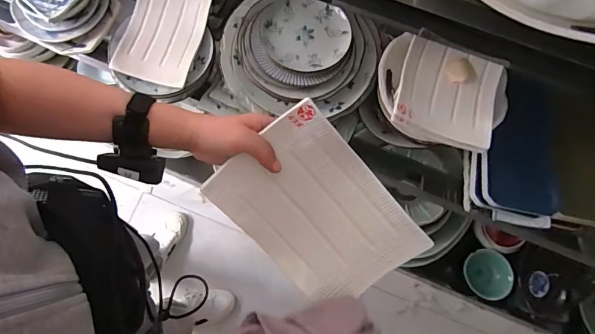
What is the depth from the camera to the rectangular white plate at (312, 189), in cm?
42.2
